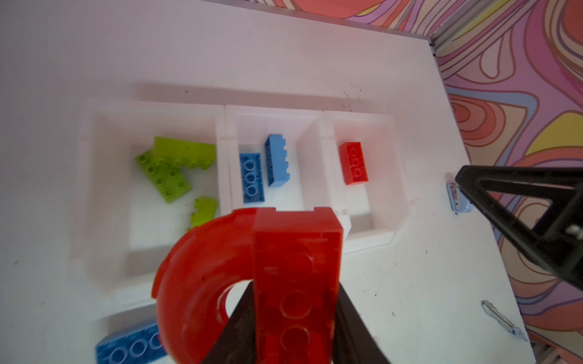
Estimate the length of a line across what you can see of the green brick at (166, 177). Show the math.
Actual span ≈ 6.5 cm
Edge pixels: (146, 151), (180, 196)
Apparent span = √((180 − 146)² + (196 − 151)²) = 56 px
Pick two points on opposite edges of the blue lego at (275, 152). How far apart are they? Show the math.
Actual span ≈ 6.7 cm
Edge pixels: (274, 134), (279, 186)
Apparent span = √((279 − 274)² + (186 − 134)²) = 52 px
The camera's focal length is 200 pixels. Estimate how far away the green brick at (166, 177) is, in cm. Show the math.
Depth = focal length × actual span ÷ apparent span = 200 × 6.5 ÷ 56 = 23.2 cm
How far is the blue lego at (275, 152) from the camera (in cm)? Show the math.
Depth = focal length × actual span ÷ apparent span = 200 × 6.7 ÷ 52 = 25.8 cm
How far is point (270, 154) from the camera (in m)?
0.279
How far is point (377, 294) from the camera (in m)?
0.322
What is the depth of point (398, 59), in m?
0.475
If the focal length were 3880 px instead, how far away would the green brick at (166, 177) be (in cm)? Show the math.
Depth = focal length × actual span ÷ apparent span = 3880 × 6.5 ÷ 56 = 450.4 cm
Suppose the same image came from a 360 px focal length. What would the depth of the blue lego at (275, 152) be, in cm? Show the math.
Depth = focal length × actual span ÷ apparent span = 360 × 6.7 ÷ 52 = 46.4 cm
